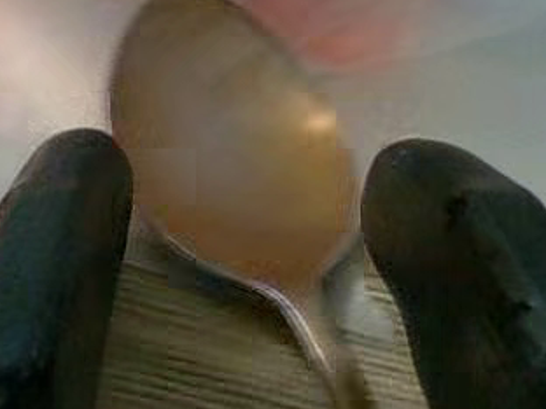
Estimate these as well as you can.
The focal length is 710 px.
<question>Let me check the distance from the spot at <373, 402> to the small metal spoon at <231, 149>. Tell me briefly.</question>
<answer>Roughly 4.5 cm in a straight line.</answer>
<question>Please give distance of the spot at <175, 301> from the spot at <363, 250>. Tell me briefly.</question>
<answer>3.1 cm or so.</answer>
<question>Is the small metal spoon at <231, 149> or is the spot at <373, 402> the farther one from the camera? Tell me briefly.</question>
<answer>The small metal spoon at <231, 149> sits farther back.</answer>
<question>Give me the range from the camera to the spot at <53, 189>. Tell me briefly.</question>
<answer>That's 8.4 cm.</answer>
